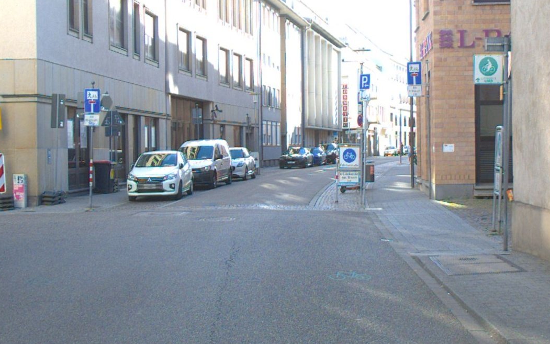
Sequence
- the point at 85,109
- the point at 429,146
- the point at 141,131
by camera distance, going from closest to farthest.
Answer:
1. the point at 85,109
2. the point at 429,146
3. the point at 141,131

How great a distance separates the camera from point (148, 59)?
117 feet

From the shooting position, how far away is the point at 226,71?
2015 inches

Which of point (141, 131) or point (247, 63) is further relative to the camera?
point (247, 63)

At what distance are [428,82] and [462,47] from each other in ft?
4.47

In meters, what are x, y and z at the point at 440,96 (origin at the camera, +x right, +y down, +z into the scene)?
(4.64, -2.01, 23.58)

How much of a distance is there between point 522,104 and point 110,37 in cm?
2135

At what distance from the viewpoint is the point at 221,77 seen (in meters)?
49.1

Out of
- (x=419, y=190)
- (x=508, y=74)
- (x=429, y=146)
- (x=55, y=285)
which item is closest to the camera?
(x=55, y=285)

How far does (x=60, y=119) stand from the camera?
968 inches

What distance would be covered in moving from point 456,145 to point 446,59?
2.33 metres

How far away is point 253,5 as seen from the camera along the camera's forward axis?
5705 centimetres

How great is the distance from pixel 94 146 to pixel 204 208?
831 cm

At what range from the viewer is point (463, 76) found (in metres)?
23.5

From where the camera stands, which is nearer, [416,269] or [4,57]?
[416,269]

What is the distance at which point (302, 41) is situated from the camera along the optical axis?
7481 centimetres

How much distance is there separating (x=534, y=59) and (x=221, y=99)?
127 feet

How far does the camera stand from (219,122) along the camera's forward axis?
4851 cm

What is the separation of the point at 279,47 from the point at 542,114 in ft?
181

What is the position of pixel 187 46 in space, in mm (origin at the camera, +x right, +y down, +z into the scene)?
(-4453, -6075, 42833)

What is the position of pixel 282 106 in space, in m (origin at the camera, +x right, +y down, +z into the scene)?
(0.60, -5.02, 68.14)

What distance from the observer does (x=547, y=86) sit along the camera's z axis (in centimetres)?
1066

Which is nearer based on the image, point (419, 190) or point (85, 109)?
point (85, 109)
